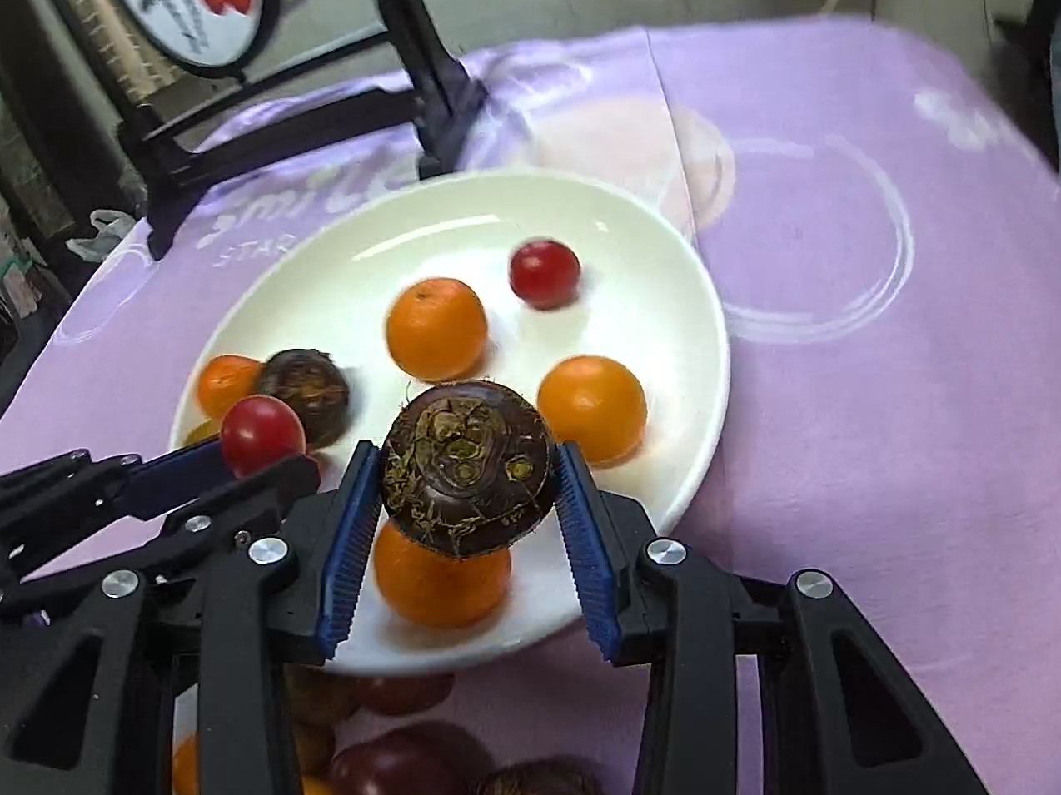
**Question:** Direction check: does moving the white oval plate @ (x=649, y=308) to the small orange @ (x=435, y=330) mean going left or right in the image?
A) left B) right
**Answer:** A) left

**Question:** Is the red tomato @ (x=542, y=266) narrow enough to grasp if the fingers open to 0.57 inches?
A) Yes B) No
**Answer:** B) No

